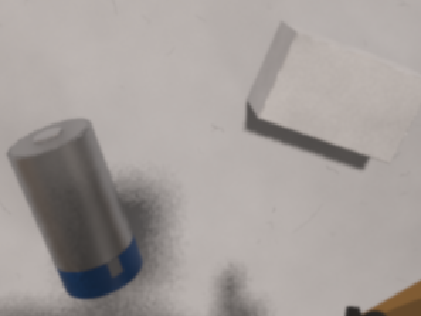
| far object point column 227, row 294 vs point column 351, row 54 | Point column 227, row 294. |
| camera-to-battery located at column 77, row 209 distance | 21.6 cm. |
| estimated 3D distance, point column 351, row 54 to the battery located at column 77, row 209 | 10.7 cm. |
